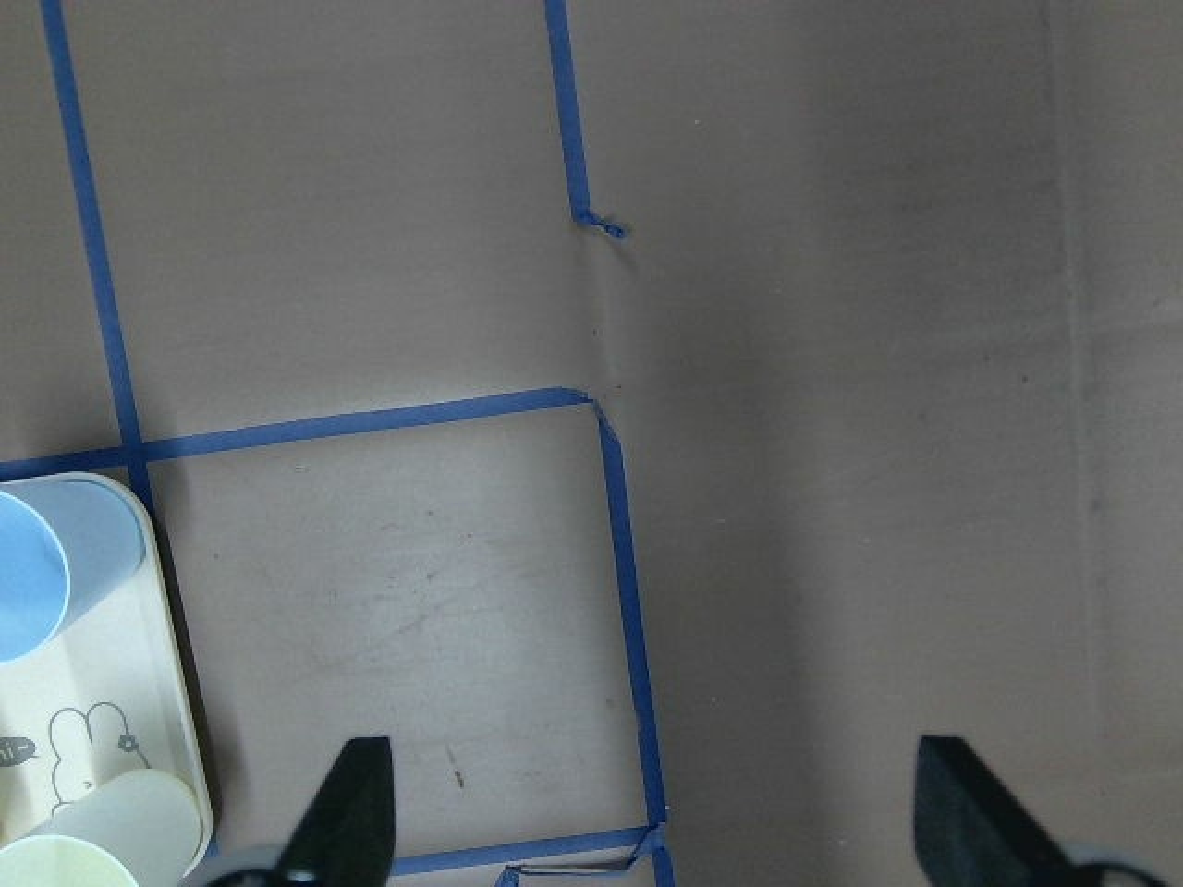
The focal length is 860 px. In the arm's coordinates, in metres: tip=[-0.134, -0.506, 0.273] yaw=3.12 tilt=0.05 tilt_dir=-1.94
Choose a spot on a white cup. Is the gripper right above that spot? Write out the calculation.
White cup: pixel (134, 832)
Going straight down, the gripper lands at: (615, 523)
Gap right in the picture ≈ -0.226 m
Gap up in the picture ≈ -0.128 m
Picture right, in the arm's axes = (cos(yaw), sin(yaw)) = (cos(3.12), sin(3.12)) = (-1.000, 0.022)
Picture up, in the arm's axes = (-sin(yaw), cos(yaw)) = (-0.022, -1.000)
Move = gap right × picture right + gap up × picture up = -0.226 × (-1.000, 0.022) + (-0.128) × (-0.022, -1.000) = (0.229, 0.123) m
Target = tip + move = (-0.134, -0.506) + (0.229, 0.123) = (0.095, -0.383) m
Distance to move = √(0.229² + 0.123²) = 0.260 m
Lined up (within 0.02 m)? 0.260 ≥ 0.02, so no
